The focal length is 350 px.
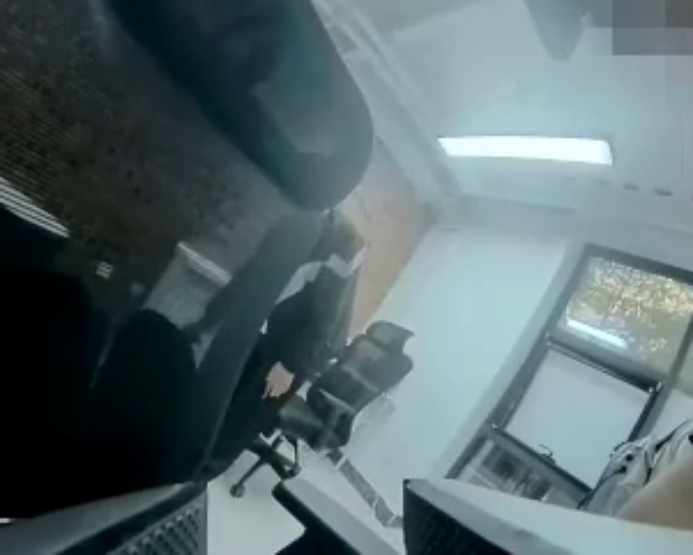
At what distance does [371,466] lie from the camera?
2470 mm

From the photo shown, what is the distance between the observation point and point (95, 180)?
0.784 ft

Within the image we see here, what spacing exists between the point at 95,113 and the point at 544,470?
280.6cm

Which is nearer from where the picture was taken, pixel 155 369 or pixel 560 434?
pixel 155 369

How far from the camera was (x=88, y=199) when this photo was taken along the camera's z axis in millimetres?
238

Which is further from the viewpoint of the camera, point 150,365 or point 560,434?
point 560,434

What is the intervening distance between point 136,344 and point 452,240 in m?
3.22

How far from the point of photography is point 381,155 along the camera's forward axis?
3.04 metres

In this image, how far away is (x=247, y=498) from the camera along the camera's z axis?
1.47m

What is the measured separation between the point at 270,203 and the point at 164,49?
20.6 cm

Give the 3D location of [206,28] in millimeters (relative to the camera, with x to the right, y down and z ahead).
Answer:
(-112, -213, 251)

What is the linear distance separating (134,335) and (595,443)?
2736 millimetres

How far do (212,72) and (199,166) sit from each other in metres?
0.09

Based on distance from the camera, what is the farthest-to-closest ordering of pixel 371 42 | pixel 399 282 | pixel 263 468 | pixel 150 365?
pixel 399 282, pixel 371 42, pixel 263 468, pixel 150 365

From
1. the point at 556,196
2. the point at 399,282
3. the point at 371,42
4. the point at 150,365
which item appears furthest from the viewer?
the point at 399,282

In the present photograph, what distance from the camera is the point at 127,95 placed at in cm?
24.0

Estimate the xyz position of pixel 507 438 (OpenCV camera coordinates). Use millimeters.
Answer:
(1213, 1156, 2303)

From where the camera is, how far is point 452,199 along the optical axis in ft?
11.51

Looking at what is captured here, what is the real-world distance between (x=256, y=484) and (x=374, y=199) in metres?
2.44

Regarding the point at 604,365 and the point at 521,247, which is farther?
the point at 521,247

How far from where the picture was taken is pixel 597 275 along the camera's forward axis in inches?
99.15

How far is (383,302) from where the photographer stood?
3.37 meters

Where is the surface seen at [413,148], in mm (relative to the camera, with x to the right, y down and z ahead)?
(606, -1164, 3088)
